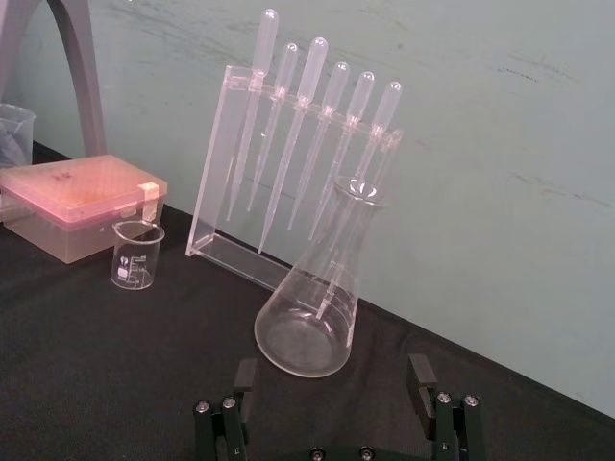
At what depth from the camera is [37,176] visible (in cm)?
32.9

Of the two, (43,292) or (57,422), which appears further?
(43,292)

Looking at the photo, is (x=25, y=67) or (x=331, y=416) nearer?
(x=331, y=416)

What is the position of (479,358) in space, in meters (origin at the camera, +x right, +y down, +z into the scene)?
(0.176, 0.129, 0.396)

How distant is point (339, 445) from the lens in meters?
0.259

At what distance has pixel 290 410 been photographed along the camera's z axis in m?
0.269

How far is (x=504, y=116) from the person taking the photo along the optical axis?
0.545 m

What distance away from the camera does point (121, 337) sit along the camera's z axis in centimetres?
27.8

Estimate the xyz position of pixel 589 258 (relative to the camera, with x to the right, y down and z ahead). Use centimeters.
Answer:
(42.4, 3.4, 57.1)

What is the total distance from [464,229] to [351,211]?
1.385ft

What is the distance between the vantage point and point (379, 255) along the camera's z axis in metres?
0.687

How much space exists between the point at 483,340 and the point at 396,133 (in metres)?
0.508

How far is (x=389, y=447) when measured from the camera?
0.270m

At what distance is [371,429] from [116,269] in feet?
0.791

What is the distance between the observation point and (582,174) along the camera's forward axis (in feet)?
1.758

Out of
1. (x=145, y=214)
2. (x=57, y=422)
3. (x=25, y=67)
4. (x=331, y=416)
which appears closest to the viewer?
(x=57, y=422)

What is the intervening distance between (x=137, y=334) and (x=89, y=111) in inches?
9.82

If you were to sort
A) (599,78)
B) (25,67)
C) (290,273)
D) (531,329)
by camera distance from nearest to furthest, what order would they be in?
(290,273) < (599,78) < (531,329) < (25,67)

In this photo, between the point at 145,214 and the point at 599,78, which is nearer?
the point at 145,214

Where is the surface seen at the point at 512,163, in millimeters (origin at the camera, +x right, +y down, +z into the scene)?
(301, -109, 562)

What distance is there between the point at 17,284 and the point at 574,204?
0.673 m

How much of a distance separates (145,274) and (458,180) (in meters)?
0.479

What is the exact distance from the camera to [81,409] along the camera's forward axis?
223 millimetres
